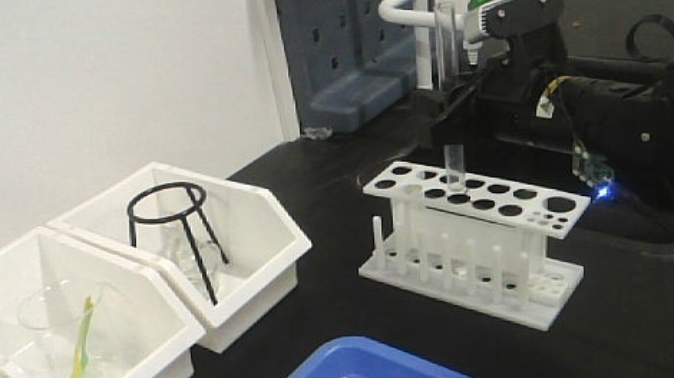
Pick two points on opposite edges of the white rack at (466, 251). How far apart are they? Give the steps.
Real size ≈ 13.4 cm
Edge pixels: (451, 302), (489, 177)
Size in pixels = √((489 − 451)² + (302 − 177)²) = 131 px
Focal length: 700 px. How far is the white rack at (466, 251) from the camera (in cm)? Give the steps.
Distance = focal length × real size ÷ size in pixels = 700 × 13.4 ÷ 131 = 71.6 cm
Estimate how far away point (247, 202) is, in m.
0.764
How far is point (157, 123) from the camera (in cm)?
91.0
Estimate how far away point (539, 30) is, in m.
0.552
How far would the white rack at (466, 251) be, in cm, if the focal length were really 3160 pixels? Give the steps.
Distance = focal length × real size ÷ size in pixels = 3160 × 13.4 ÷ 131 = 323.2 cm
